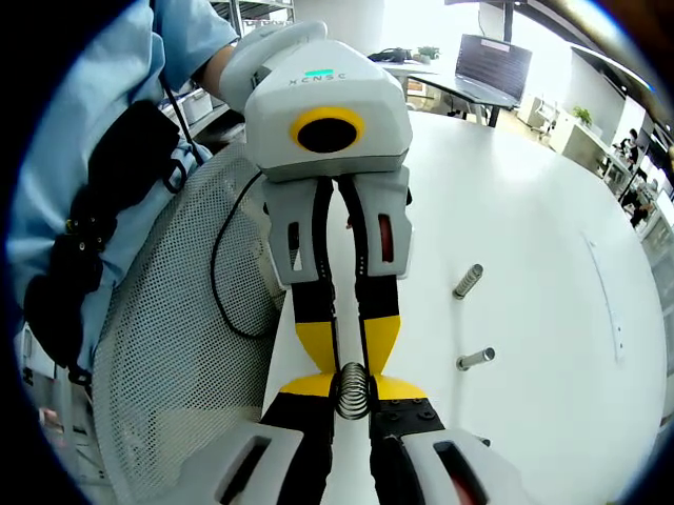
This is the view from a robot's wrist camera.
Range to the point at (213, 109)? roughly 1100 millimeters
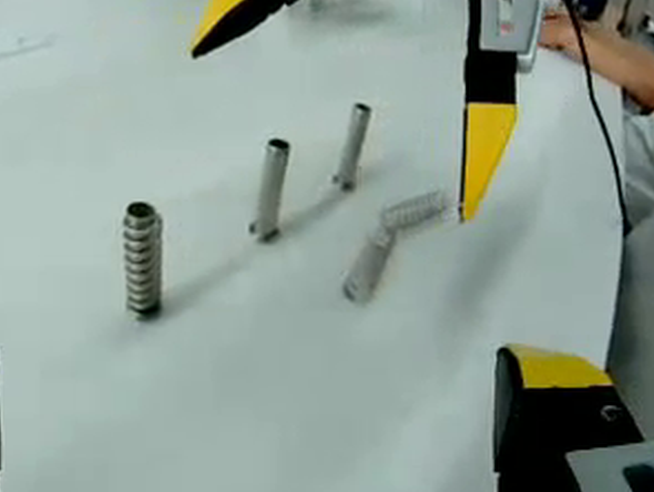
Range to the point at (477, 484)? roughly 169 millimeters
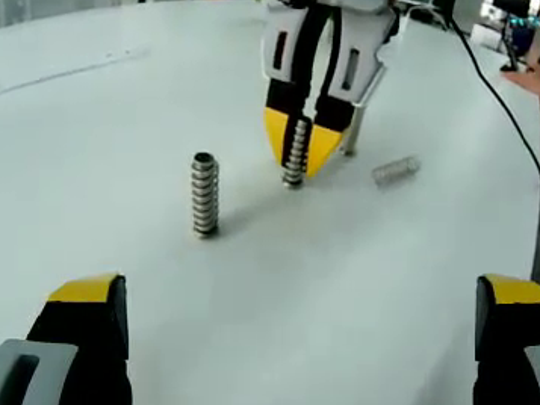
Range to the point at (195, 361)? roughly 140 millimeters
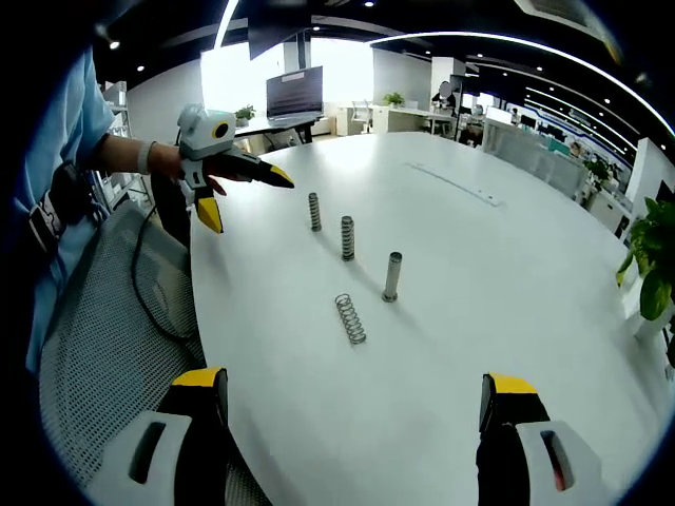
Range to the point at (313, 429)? roughly 142 millimeters
